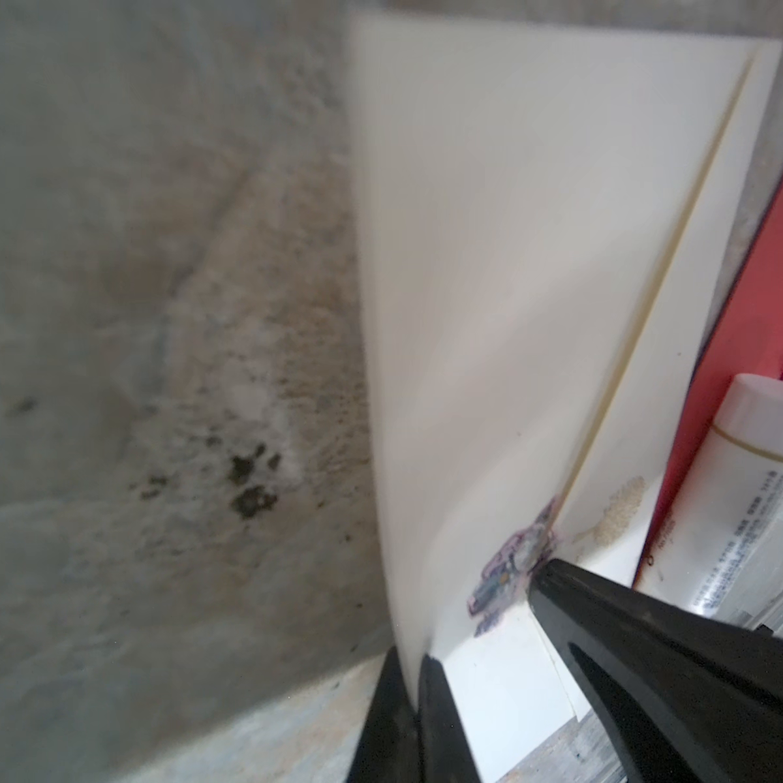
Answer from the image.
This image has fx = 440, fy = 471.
Would the left arm have the shorter reach to the white envelope, if arms stood at the photo's left and right edges?
no
If this photo were cropped to just its left half, would most of the white envelope survive the crop?
no
